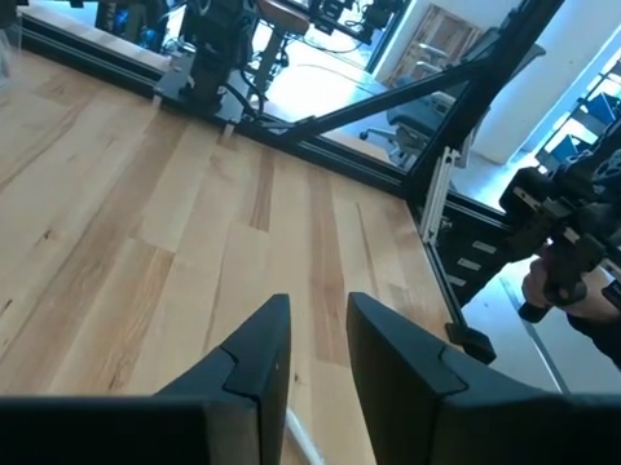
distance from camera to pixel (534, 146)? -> approximately 162.5 inches
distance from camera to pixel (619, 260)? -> approximately 19.6 inches
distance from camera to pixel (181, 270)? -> approximately 14.4 inches
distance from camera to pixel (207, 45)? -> approximately 21.9 inches
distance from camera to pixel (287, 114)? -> approximately 28.0 inches
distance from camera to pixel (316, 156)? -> approximately 25.6 inches
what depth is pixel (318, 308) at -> approximately 16.1 inches
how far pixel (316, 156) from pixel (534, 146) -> approximately 162.9 inches
